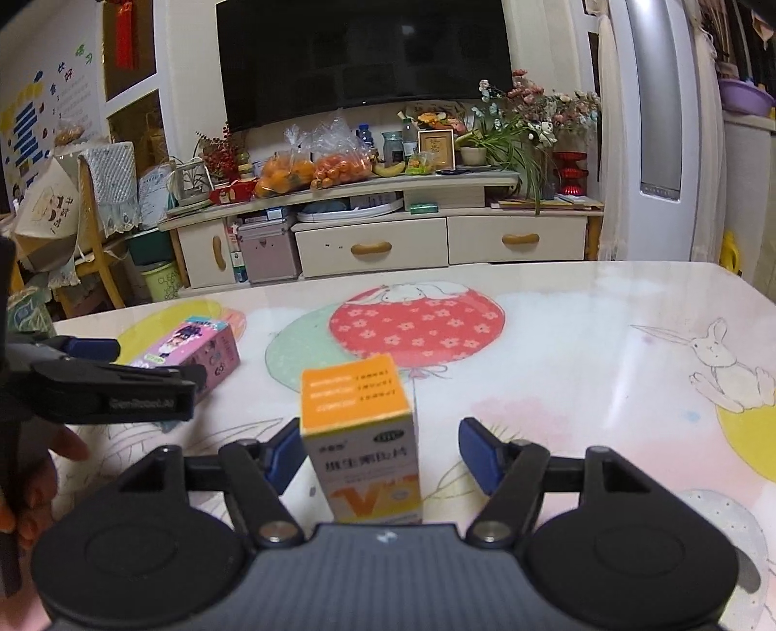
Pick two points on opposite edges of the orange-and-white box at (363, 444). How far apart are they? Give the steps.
Real size ≈ 3.2 cm
Opposite edges: (307, 453), (416, 436)
Size in the image = sqrt((416 - 307)^2 + (453 - 436)^2) = 110 px
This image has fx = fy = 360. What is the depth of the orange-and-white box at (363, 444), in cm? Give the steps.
Distance = focal length * real size / size in the image = 360 * 3.2 / 110 = 10.5 cm
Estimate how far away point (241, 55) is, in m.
1.013
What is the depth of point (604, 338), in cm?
22.1
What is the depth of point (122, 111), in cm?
112.7
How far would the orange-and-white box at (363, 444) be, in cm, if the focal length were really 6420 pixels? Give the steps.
Distance = focal length * real size / size in the image = 6420 * 3.2 / 110 = 186.8 cm
